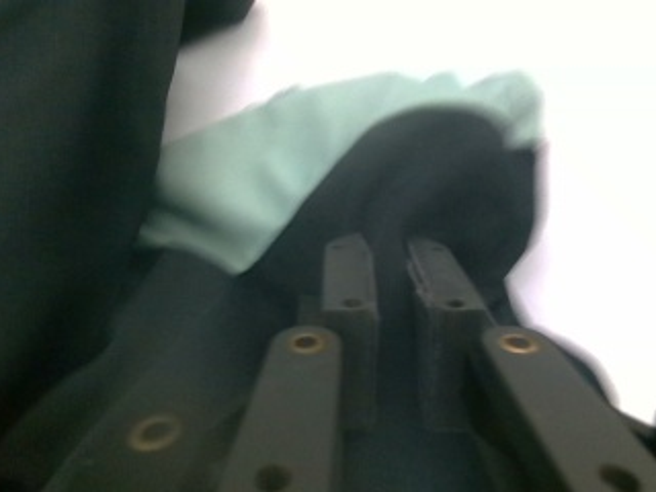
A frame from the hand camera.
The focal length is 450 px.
How much more distant from the viewpoint is the surface at 523,238 than the surface at 361,281?
Options: 21.3 centimetres | 14.6 centimetres | 6.8 centimetres | 10.0 centimetres

6.8 centimetres

The surface at 365,339 and the surface at 585,162: distance?
Options: 10.6 centimetres | 16.3 centimetres

16.3 centimetres

farther from camera: the surface at 7,99 or the surface at 585,162?
Options: the surface at 585,162 | the surface at 7,99

the surface at 585,162

